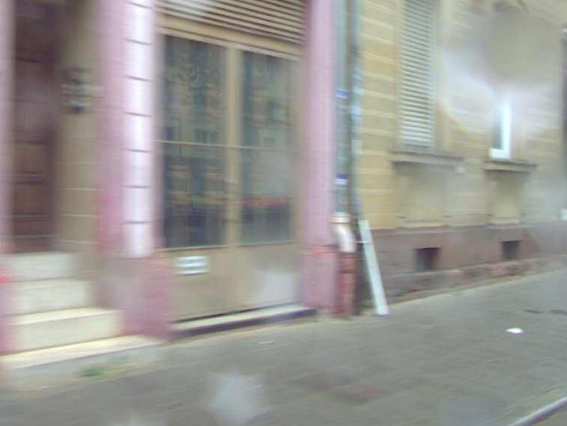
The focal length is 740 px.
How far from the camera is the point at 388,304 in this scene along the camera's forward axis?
27.9ft

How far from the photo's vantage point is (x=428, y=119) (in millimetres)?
10113

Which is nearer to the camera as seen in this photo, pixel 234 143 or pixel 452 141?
pixel 234 143

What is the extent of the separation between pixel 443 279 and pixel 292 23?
385cm

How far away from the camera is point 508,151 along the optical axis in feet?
40.1

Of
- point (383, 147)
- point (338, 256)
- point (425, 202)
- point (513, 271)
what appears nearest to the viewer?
point (338, 256)

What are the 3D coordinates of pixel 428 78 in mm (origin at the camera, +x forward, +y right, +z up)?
(10063, 1768, 1640)

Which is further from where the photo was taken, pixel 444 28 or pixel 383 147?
pixel 444 28

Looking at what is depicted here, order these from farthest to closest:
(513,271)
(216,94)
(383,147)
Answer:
(513,271), (383,147), (216,94)

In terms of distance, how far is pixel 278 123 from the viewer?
8192 millimetres

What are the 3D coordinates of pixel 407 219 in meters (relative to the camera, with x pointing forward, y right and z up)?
(9.27, 1.38, -0.06)

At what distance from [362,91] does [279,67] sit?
0.95 meters

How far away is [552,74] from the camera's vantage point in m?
13.0

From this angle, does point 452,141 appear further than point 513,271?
No

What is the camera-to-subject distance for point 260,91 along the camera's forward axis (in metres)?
8.29

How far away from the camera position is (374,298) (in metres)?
8.52

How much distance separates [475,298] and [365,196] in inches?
80.2

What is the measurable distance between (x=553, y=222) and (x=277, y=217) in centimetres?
661

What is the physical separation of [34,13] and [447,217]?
241 inches

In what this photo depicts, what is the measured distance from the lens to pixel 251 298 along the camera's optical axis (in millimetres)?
7260

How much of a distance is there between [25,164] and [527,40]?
8.77 metres

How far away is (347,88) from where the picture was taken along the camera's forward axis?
8.08 metres

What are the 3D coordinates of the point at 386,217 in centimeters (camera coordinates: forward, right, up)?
(891, 110, -4)
